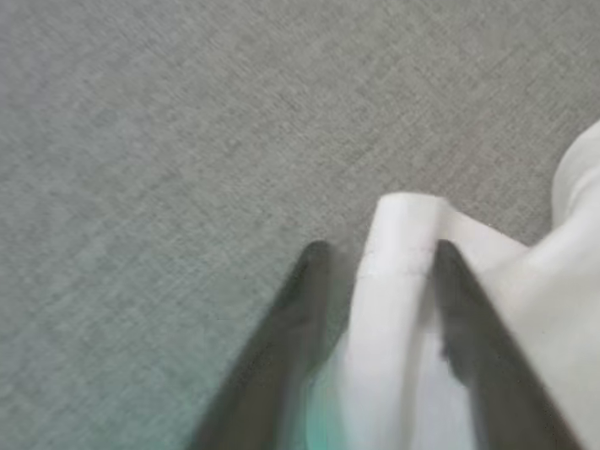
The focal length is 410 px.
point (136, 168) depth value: 0.117 m
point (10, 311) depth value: 0.110 m
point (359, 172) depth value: 0.115 m
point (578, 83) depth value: 0.121 m
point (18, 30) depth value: 0.127 m
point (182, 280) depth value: 0.111 m
